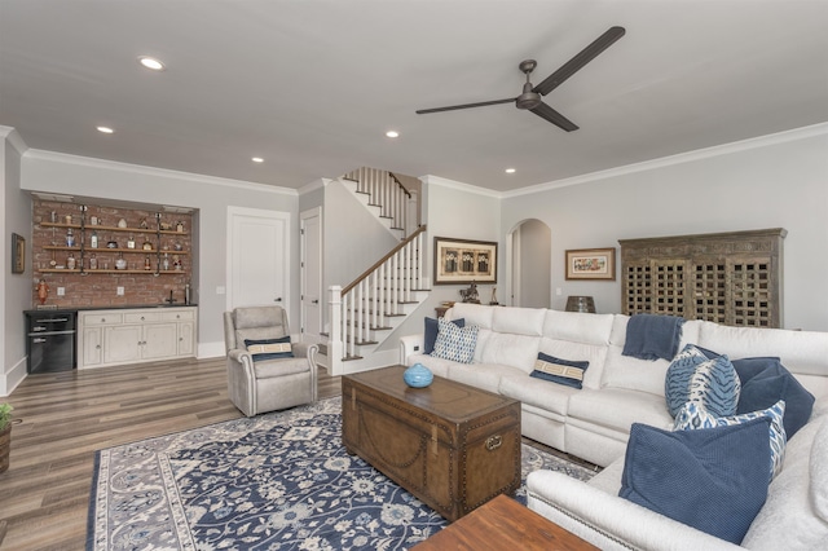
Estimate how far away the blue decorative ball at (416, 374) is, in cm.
268.0
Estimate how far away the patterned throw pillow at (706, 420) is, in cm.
130.5
